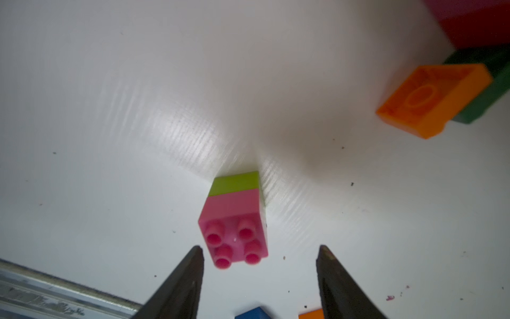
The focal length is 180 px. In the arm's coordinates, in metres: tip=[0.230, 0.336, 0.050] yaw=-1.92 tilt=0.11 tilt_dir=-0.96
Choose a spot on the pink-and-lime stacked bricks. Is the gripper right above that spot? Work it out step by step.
Pink-and-lime stacked bricks: pixel (234, 218)
Where the gripper would land: (258, 255)
Error right in the image ≈ -0.012 m
Error up in the image ≈ 0.021 m
Image right, in the arm's axes = (cos(yaw), sin(yaw)) = (cos(-1.92), sin(-1.92)) = (-0.342, -0.940)
Image up, in the arm's axes = (-sin(yaw), cos(yaw)) = (0.940, -0.342)
Move = error right × image right + error up × image up = -0.012 × (-0.342, -0.940) + 0.021 × (0.940, -0.342) = (0.024, 0.004) m
New position = tip + move = (0.230, 0.336) + (0.024, 0.004) = (0.254, 0.340) m
Length of the move = √(0.024² + 0.004²) = 0.024 m
Lined up (within 0.02 m)? 0.024 ≥ 0.02, so no
